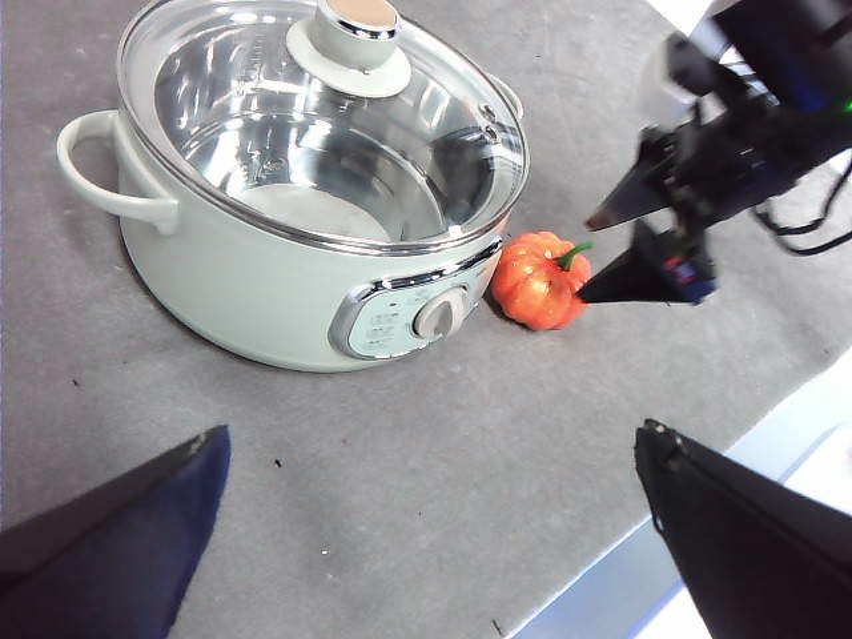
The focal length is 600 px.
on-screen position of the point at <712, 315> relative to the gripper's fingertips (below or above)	above
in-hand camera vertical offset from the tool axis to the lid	2 cm up
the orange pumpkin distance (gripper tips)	35 cm
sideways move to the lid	7 cm to the left
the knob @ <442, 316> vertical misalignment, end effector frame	5 cm down
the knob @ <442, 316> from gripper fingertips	23 cm
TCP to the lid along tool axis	39 cm
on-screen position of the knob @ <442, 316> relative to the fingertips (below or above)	above
